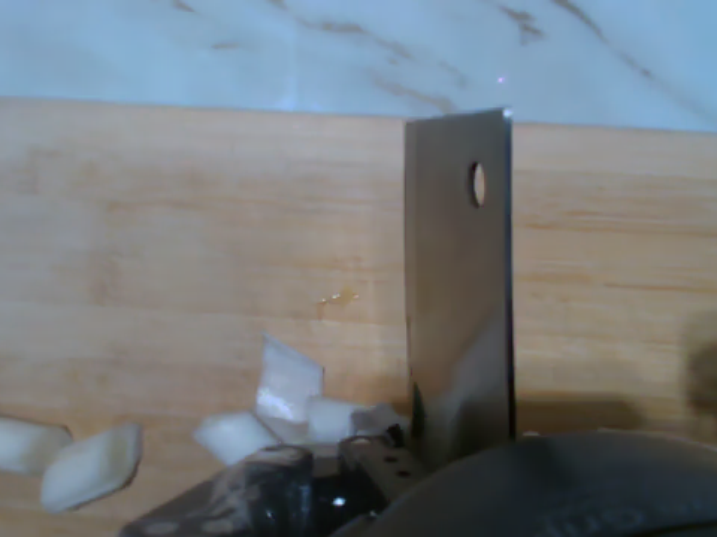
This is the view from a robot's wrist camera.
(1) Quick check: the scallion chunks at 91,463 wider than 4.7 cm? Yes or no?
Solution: no
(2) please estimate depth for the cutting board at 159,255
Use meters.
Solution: approx. 0.26 m
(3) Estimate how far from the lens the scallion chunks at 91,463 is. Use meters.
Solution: approx. 0.24 m
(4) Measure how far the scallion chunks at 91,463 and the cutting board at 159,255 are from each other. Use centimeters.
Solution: approx. 8 cm
